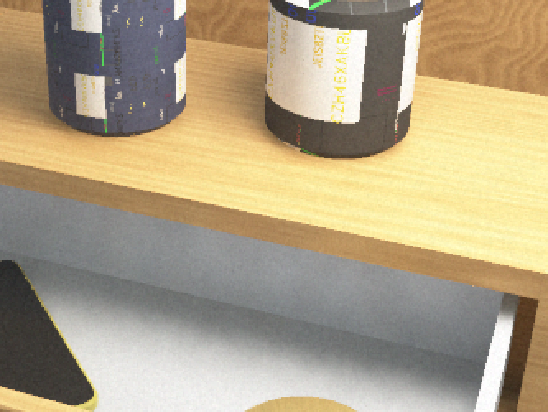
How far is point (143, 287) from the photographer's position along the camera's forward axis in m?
0.664

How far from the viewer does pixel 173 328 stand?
0.630 m

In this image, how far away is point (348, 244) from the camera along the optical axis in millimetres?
550

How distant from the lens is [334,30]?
1.856 feet

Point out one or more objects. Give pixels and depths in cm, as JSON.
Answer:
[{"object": "jar", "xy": [343, 43], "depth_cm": 56.9}]

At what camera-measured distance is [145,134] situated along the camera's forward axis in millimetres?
629

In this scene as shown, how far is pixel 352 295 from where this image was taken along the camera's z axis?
24.47 inches
